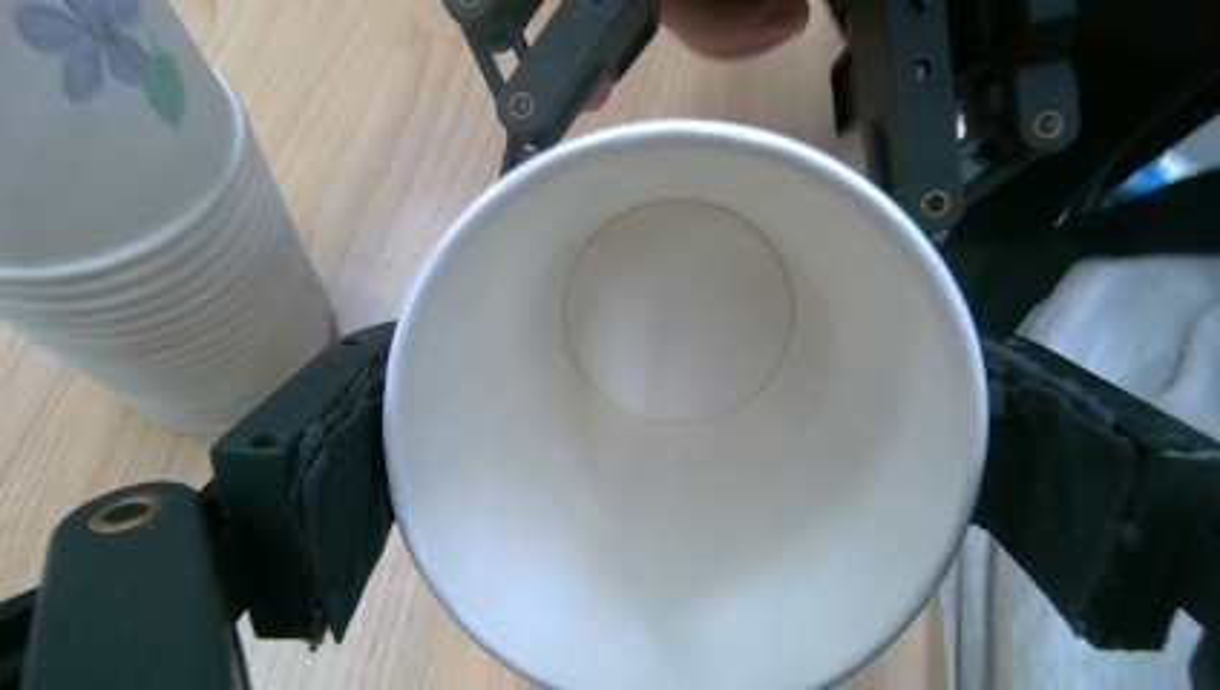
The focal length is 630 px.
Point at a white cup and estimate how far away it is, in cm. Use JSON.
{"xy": [689, 383], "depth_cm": 13.8}
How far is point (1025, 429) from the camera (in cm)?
7.8
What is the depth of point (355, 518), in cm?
7.7
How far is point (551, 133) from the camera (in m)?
0.117
